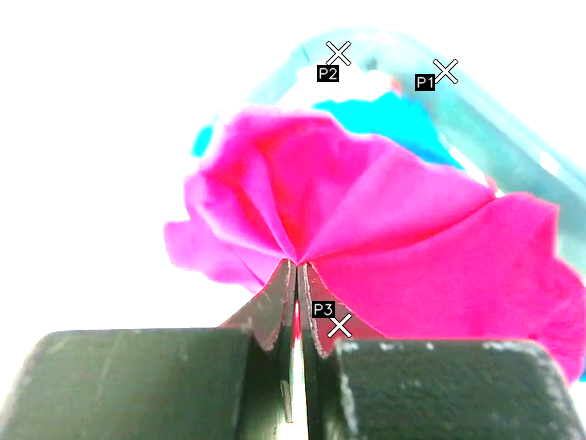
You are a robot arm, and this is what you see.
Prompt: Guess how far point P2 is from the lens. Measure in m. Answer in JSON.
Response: {"answer_m": 0.328}

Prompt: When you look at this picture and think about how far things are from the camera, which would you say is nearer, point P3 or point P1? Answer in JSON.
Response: {"answer": "point P3"}

